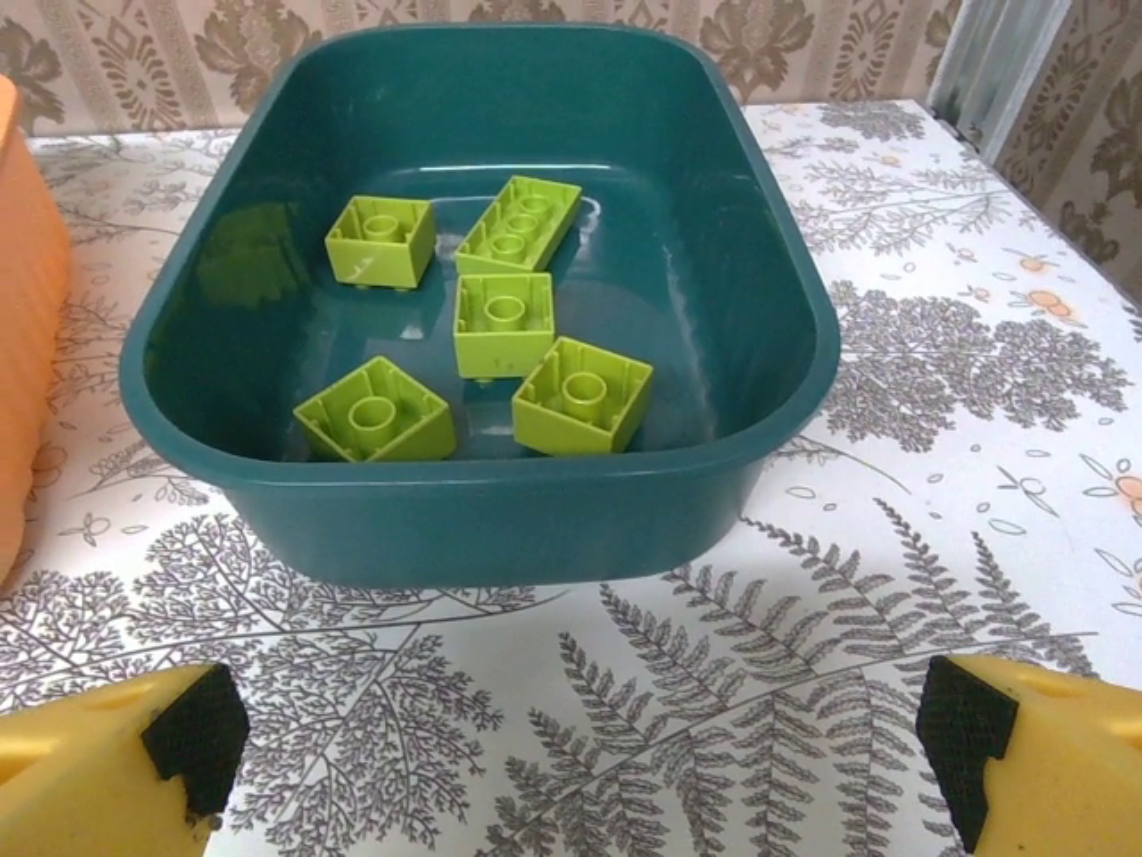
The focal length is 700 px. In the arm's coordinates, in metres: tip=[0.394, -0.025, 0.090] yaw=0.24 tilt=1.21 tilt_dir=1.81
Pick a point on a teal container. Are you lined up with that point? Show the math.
Teal container: pixel (684, 272)
Spot straight below the gripper: (581, 842)
Error right in the image ≈ 0.044 m
Error up in the image ≈ 0.195 m
Image right, in the arm's axes = (cos(yaw), sin(yaw)) = (cos(0.24), sin(0.24)) = (0.971, 0.238)
Image up, in the arm's axes = (-sin(yaw), cos(yaw)) = (-0.238, 0.971)
Move = error right × image right + error up × image up = 0.044 × (0.971, 0.238) + 0.195 × (-0.238, 0.971) = (-0.004, 0.200) m
Target = tip + move = (0.394, -0.025) + (-0.004, 0.200) = (0.390, 0.175) m
Length of the move = √((-0.004)² + 0.200²) = 0.200 m
Lined up (within 0.02 m)? 0.200 ≥ 0.02, so no
